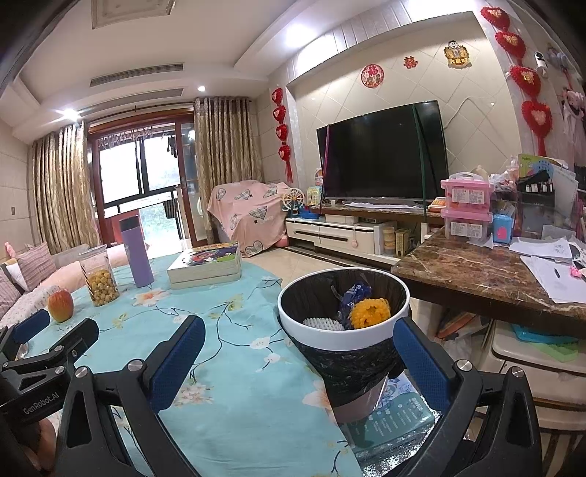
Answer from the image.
real distance the spot at [233, 109] to the marble counter at [476, 279]	129.3 inches
real distance the white-rimmed trash bin at [366, 341] to the spot at [307, 433]	4.9 inches
real distance the spot at [360, 304] to the blue wrapper at [353, 294]	1.8 inches
real distance the spot at [358, 440] to the spot at [298, 139]	100.5 inches
real distance the spot at [361, 234] to the spot at [358, 382]	56.2 inches
